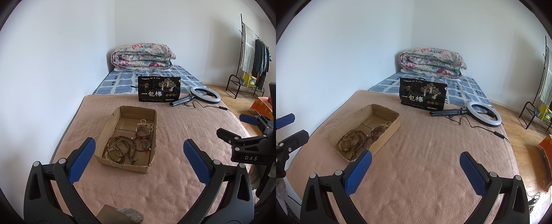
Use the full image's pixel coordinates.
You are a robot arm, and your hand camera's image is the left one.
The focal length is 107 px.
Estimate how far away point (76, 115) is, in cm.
49.3
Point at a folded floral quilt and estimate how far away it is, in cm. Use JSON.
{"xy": [143, 57], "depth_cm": 110.7}
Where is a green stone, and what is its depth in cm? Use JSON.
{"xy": [144, 145], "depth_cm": 36.4}
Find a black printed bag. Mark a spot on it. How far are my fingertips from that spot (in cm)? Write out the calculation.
Where the fingertips would meet: pixel (138, 136), depth ≈ 13.1 cm
Black printed bag: pixel (159, 91), depth ≈ 56.8 cm
Forward = object depth - fingertip depth = 56.8 - 13.1 = 43.7 cm
Right of the fingertips ≈ 11.4 cm
Down from the fingertips ≈ -12.8 cm
Straight-line distance = sqrt(forward^2 + right^2 + down^2) = sqrt(43.7^2 + 11.4^2 + (-12.8)^2) = 46.9 cm
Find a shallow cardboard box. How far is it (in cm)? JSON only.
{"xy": [110, 120], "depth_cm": 40.3}
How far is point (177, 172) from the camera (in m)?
0.272
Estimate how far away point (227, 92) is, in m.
1.500
